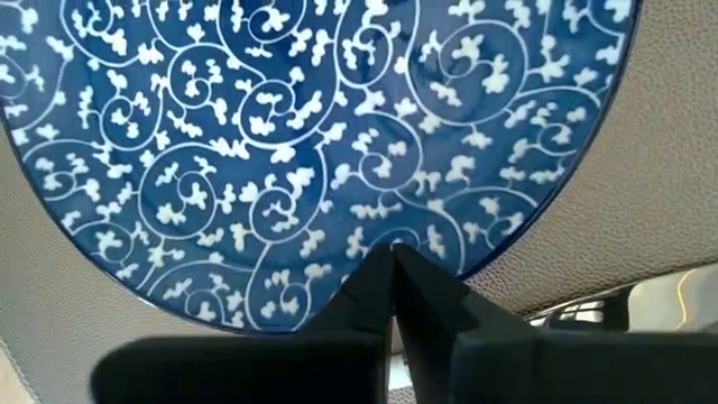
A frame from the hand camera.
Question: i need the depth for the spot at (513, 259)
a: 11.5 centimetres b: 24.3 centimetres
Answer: a

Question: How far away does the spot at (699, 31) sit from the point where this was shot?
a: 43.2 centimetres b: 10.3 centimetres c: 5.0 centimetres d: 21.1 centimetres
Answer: b

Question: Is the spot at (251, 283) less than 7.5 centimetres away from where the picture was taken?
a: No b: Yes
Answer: a

